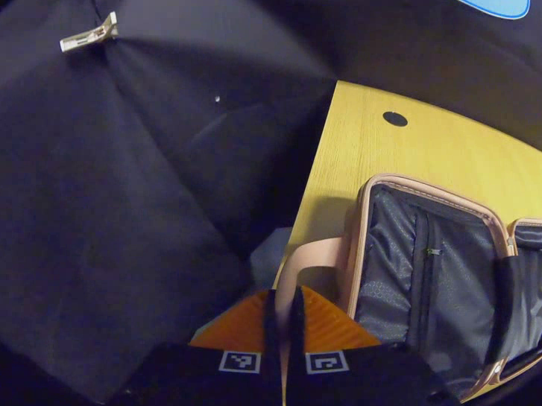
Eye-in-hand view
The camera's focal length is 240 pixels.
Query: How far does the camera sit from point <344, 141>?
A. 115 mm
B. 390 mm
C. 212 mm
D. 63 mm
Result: B
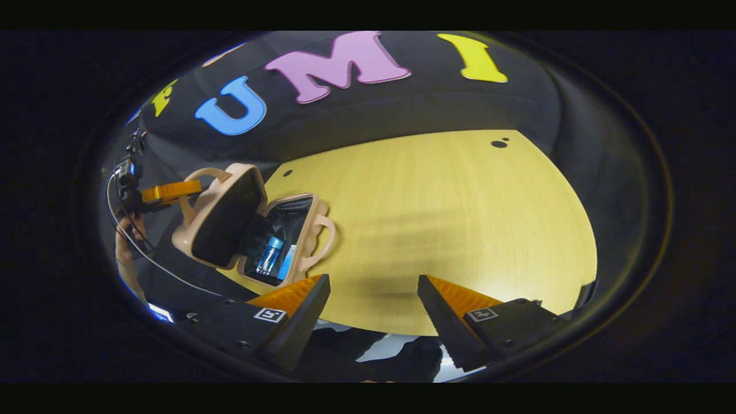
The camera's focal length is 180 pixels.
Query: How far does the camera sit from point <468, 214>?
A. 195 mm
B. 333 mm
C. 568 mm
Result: B
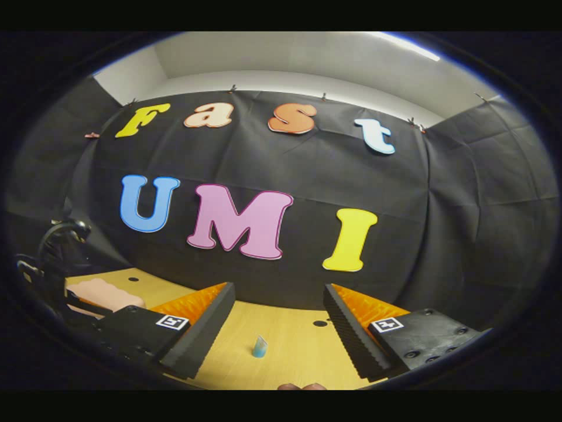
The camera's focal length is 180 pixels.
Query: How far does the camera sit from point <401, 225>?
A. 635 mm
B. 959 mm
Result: A
